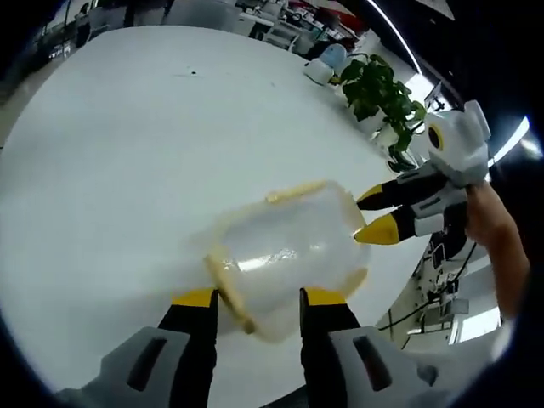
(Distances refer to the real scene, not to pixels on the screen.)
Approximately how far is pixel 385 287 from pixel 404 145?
0.489 m

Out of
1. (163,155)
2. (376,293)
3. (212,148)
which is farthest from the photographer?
(376,293)

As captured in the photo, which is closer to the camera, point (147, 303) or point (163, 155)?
point (147, 303)

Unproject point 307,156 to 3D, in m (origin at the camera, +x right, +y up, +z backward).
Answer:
(0.070, 0.088, -0.315)

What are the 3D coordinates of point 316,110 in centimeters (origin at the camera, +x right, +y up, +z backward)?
(12.9, 25.3, -42.5)

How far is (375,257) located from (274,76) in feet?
1.742

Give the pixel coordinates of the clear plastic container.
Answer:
(285, 251)

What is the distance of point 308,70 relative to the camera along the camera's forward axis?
0.577 meters

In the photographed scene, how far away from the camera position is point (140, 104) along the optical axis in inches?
8.00

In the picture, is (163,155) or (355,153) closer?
(163,155)

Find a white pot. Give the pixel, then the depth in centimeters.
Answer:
(371,124), 52.5 centimeters

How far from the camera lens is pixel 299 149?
31.4 centimetres

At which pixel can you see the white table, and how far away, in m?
(127, 136), 0.177 m

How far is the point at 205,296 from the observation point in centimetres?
9.2

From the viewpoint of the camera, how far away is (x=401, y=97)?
1.230 ft

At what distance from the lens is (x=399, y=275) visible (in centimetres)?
32.2

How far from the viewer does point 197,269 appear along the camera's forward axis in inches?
6.49

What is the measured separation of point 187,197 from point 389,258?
404mm

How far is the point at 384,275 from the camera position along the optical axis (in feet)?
0.961

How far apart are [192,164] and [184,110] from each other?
112 millimetres
